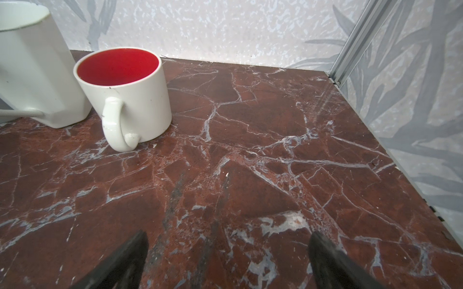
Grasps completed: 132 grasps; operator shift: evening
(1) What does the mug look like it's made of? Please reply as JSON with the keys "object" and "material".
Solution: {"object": "mug", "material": "ceramic"}
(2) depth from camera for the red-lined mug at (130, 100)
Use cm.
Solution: ~16.5 cm
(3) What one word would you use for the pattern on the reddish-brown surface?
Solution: Marbled
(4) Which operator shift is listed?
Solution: The evening shift
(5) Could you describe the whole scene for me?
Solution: A white mug with a red inside sits near the back left of a reddish-brown surface with pale veins, beside a larger white vessel that is partly cut off by the edge of the photo. Behind and to the right are pale walls with grey, leafy or branch-like shapes. Two dark, blurry shapes, probably the gripper's fingers, poke in at the bottom.
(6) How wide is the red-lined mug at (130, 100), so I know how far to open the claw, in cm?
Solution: ~8.1 cm
